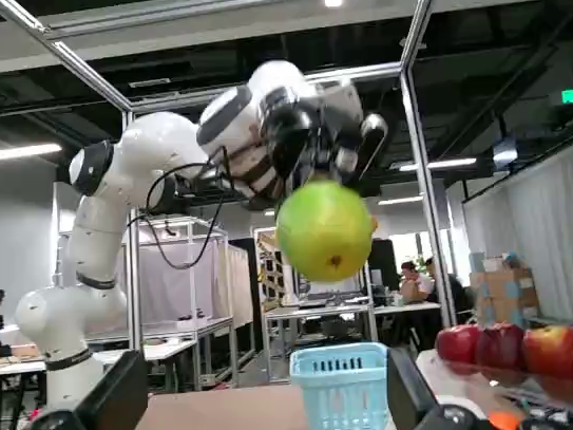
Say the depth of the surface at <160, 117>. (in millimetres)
743 millimetres

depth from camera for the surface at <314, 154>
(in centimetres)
39.3 centimetres

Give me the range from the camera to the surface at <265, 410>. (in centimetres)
116.9 centimetres

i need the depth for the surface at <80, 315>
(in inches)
33.3 inches

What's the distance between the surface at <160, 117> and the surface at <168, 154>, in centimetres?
7.3 centimetres

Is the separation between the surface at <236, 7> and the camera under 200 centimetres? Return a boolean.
true

